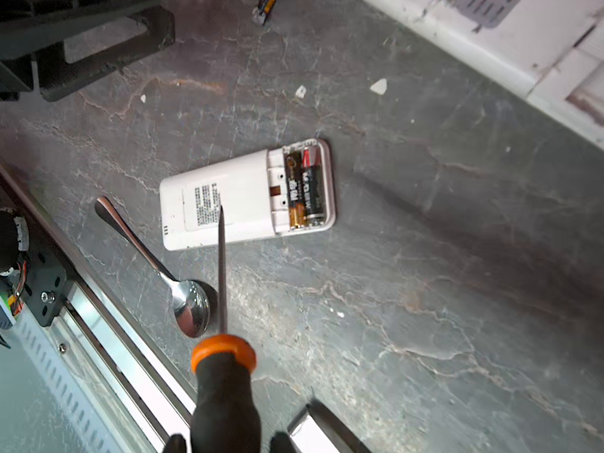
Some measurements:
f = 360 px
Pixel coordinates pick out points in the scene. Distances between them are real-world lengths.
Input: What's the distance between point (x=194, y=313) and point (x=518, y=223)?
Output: ~19.5 cm.
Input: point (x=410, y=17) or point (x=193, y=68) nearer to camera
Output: Point (x=410, y=17).
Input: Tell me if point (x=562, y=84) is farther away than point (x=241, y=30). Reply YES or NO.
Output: NO.
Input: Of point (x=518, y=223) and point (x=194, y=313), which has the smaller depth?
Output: Point (x=518, y=223).
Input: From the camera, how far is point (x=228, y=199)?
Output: ~24.0 cm.
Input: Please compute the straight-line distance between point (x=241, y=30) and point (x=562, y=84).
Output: ~18.8 cm.
